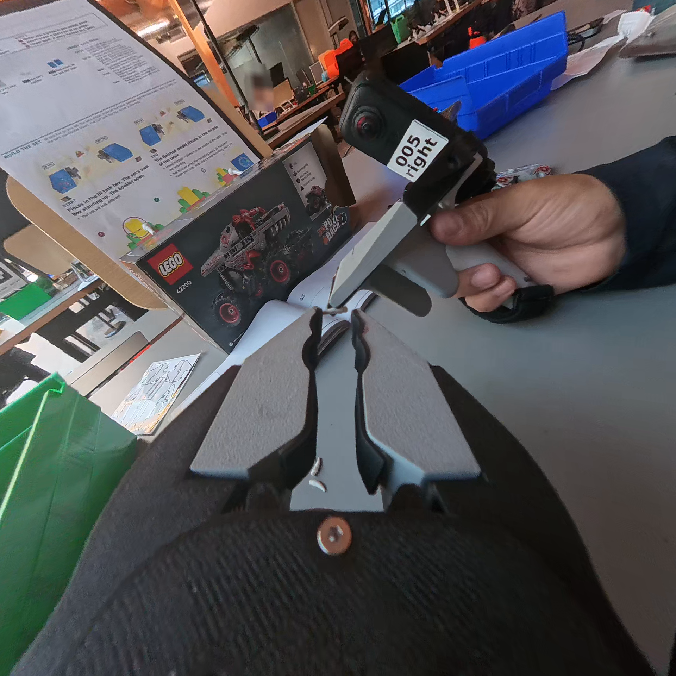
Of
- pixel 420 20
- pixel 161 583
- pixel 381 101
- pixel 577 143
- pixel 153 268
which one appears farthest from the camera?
pixel 420 20

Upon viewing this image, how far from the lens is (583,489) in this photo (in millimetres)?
138

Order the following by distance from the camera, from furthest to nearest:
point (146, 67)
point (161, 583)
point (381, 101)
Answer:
point (146, 67) → point (381, 101) → point (161, 583)

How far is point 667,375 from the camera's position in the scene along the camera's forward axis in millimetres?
155

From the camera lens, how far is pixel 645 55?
1.464 feet

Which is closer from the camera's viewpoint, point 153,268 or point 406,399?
point 406,399

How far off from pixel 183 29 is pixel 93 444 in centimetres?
686.0

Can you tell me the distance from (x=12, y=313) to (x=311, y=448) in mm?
2132

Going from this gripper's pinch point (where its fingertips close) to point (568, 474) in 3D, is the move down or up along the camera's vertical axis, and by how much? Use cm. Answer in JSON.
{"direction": "down", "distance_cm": 8.4}

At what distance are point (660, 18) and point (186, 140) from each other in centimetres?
76.6

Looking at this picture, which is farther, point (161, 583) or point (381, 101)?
point (381, 101)

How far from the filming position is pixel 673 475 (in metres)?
0.128

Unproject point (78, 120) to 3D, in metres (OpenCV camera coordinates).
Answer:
(-0.346, -0.290, 0.378)

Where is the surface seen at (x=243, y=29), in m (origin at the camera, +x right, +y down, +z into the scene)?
(-1.590, -5.211, 4.789)

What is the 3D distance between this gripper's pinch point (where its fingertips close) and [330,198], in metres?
0.304

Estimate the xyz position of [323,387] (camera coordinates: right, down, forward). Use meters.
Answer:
(-0.013, 0.044, 0.254)

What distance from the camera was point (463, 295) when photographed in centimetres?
20.0

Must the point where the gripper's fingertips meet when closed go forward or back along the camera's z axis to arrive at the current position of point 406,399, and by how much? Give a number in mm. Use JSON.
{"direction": "back", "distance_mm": 70}

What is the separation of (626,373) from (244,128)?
585 mm

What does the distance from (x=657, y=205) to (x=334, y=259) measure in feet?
1.027

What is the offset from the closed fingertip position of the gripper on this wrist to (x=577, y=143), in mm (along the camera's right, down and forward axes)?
(297, -226, 199)

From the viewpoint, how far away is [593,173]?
0.173 meters

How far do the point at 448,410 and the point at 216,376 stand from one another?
1.011 ft

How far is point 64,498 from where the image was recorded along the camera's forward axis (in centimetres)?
18.4

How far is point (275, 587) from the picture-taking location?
0.044 metres

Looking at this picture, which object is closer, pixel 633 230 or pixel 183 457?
pixel 183 457

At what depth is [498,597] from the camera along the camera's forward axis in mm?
43
